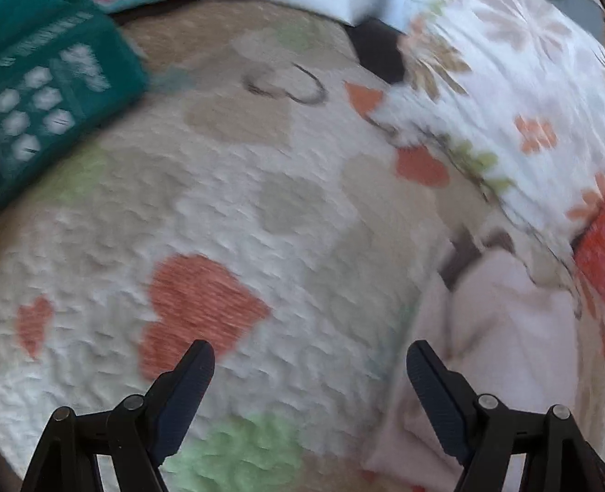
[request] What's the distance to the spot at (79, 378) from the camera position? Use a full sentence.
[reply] Relative to the camera, the spot at (79, 378) sits at a depth of 126mm.
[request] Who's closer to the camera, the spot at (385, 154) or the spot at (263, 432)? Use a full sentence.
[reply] Between the spot at (385, 154) and the spot at (263, 432), the one closer to the camera is the spot at (263, 432).
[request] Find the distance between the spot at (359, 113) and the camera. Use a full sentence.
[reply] The camera depth at the spot at (359, 113) is 341mm.
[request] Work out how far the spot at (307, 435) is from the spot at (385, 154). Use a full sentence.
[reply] The 3D distance between the spot at (307, 435) and the spot at (385, 154) comes to 299mm.
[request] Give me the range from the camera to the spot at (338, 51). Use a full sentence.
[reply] The spot at (338, 51) sits 452mm from the camera.
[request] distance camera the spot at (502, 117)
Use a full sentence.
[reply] From the lens, the spot at (502, 117) is about 291mm away.
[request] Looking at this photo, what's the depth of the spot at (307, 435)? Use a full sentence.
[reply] The spot at (307, 435) appears at a camera distance of 153mm.
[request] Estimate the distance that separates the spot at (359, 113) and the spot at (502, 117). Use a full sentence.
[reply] The distance separating the spot at (359, 113) and the spot at (502, 117) is roughly 206mm.
